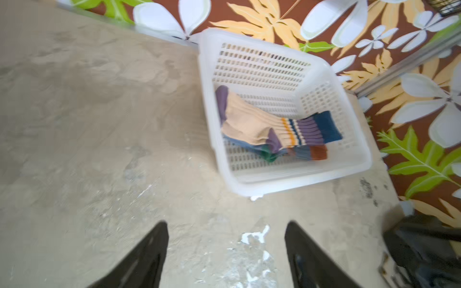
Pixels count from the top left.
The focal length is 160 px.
the white basket at pixel column 282, row 79 lateral position vs fingertips: 13.7cm to the right
approach-axis distance from the jaw tips to the white basket at pixel column 282, row 79: 37.2cm
up/down move to align with the white basket at pixel column 282, row 79 (tool frame): 3.4cm up
